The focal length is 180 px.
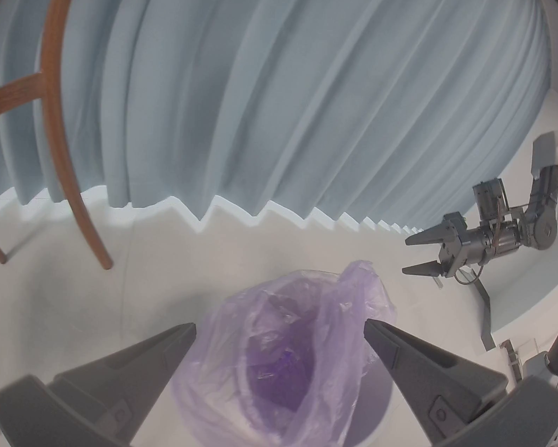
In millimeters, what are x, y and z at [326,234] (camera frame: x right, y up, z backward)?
(205, -48, -774)

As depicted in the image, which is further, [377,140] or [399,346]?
[377,140]

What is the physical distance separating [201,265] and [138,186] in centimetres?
26.6

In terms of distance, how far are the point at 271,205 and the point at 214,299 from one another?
1.446 feet

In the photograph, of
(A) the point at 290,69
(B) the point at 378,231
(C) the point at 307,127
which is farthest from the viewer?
(B) the point at 378,231

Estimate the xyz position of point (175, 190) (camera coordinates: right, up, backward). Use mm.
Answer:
(-314, 105, -506)

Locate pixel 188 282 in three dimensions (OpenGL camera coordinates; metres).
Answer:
(-0.216, -0.138, -0.392)

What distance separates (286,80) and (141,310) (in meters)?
0.61

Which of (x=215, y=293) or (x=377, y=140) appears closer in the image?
(x=215, y=293)

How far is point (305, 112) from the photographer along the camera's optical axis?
1.331ft

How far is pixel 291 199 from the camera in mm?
698

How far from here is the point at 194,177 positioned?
1.462ft

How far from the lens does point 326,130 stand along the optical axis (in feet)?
1.74

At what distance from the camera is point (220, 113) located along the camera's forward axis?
1.053 feet

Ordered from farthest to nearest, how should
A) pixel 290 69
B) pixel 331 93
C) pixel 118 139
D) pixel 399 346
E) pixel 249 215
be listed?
1. pixel 249 215
2. pixel 331 93
3. pixel 290 69
4. pixel 118 139
5. pixel 399 346

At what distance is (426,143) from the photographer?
616 millimetres

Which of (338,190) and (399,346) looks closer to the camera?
(399,346)

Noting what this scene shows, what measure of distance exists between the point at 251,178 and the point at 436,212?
1.68 m

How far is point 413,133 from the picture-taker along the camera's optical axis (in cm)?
62.4

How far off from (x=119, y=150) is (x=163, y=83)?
6.79 inches

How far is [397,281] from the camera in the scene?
2.525 feet

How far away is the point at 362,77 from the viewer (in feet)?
1.35

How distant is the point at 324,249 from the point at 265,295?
0.54 m
